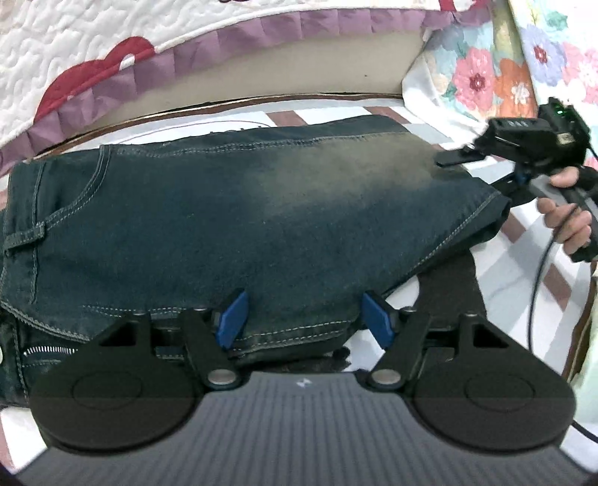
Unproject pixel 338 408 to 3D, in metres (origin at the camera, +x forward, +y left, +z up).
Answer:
(0.050, -0.008, -0.038)

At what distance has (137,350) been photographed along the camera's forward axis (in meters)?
0.063

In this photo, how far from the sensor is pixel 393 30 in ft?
1.192

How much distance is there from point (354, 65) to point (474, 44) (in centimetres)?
26.8

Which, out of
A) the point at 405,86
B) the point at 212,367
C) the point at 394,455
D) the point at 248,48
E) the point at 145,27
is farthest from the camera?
the point at 405,86

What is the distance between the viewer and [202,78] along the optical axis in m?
0.342

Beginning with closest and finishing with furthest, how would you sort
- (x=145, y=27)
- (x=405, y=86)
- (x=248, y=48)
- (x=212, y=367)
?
(x=212, y=367) → (x=145, y=27) → (x=248, y=48) → (x=405, y=86)

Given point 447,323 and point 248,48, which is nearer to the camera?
point 447,323

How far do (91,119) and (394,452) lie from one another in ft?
1.400

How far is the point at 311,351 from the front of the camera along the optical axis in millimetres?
138

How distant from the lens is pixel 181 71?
305 millimetres

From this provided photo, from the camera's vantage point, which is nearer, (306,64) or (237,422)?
(237,422)

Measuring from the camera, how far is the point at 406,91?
49.7cm

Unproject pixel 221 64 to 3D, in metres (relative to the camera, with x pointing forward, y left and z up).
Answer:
(0.340, 0.117, 0.243)

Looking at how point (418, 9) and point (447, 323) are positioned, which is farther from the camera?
point (418, 9)

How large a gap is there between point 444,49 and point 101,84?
23.37 inches

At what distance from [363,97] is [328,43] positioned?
0.143 m

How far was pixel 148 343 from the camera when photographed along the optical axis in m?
0.069

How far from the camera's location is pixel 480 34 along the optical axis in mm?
360

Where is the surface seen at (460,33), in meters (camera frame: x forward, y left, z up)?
(0.376, -0.313, 0.390)

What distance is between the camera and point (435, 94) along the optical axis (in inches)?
18.99

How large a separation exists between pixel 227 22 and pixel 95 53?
0.575 feet

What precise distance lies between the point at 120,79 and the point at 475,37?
620 millimetres
